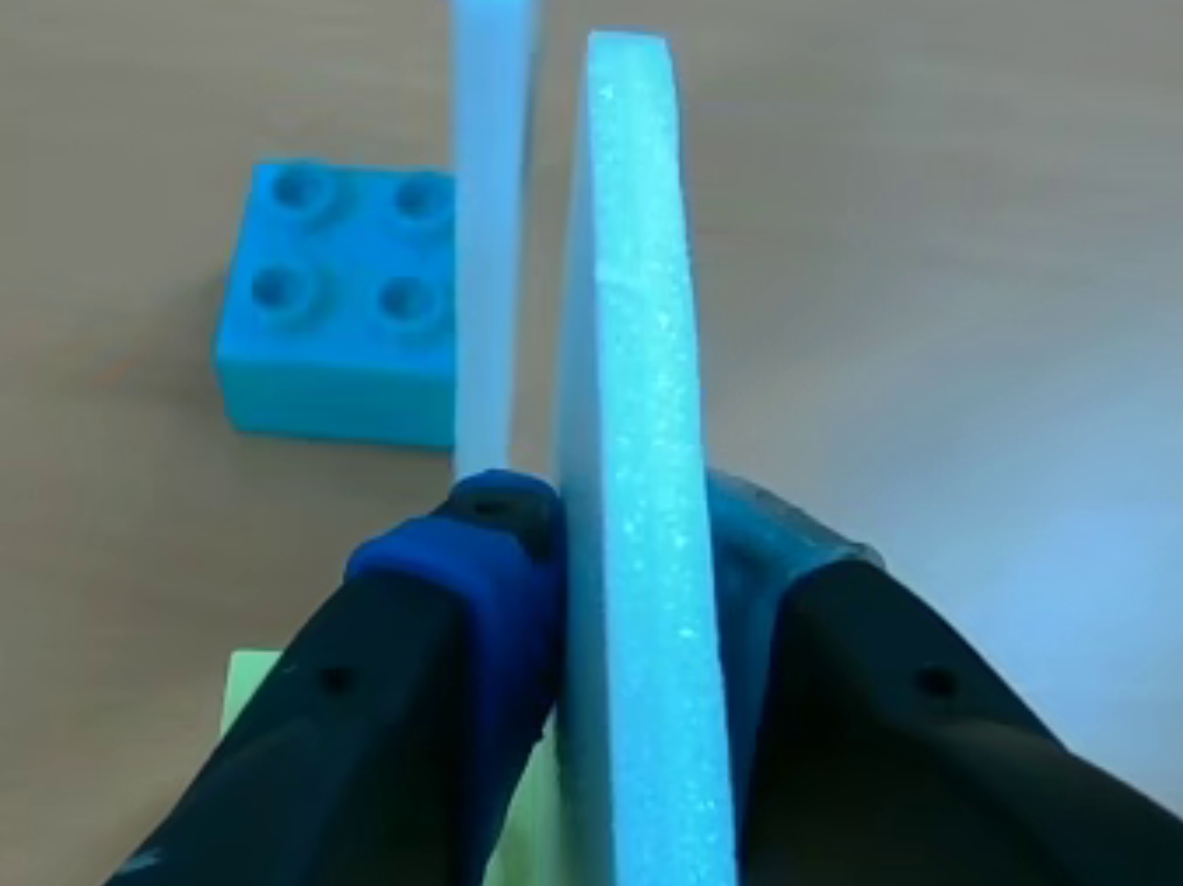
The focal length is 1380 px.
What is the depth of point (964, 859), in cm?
7.8
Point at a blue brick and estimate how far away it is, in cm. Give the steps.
Location: (330, 348)
Endpoints: (329, 439), (352, 170)
Apparent size = sqrt((352 - 329)^2 + (439 - 170)^2) = 270 px
Physical size ≈ 3.5 cm
Distance from the camera = focal length * physical size / apparent size = 1380 * 3.5 / 270 = 17.9 cm
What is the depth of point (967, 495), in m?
0.184
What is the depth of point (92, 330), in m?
0.188
